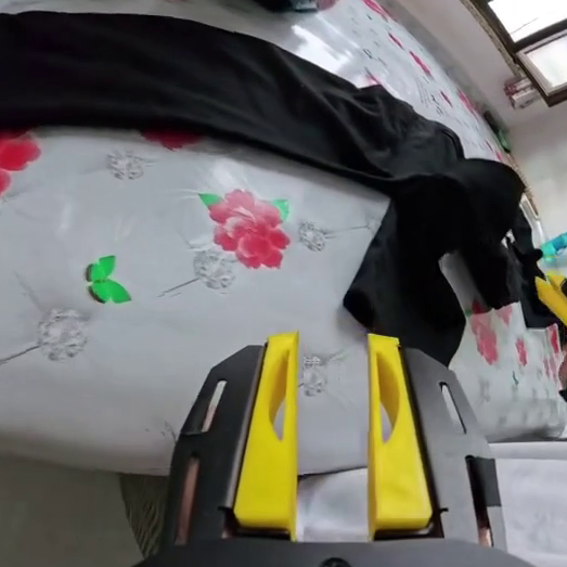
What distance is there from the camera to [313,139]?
336 mm

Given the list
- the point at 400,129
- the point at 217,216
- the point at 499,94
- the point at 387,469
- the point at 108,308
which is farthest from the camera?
the point at 499,94

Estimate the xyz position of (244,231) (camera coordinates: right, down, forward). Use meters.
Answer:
(-0.032, -0.042, 0.248)

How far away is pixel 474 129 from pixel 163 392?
1.446 meters

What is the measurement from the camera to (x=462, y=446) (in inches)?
2.48

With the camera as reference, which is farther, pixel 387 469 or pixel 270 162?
pixel 270 162

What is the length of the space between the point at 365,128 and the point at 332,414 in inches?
14.85

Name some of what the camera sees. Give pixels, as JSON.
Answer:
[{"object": "bed", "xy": [35, 273]}, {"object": "black pants", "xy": [176, 79]}]

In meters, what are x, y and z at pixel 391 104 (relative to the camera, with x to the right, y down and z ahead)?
(0.164, -0.304, 0.447)

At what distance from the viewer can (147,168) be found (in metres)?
0.223

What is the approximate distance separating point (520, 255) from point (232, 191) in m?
0.908

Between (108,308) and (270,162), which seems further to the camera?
(270,162)

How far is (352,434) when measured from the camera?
0.753 ft

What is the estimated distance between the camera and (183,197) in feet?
0.753

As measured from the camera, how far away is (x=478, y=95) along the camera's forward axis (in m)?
1.407

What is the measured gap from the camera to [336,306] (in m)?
0.273

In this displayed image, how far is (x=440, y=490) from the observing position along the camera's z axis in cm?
5.3

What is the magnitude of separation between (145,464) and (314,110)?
38.8 centimetres
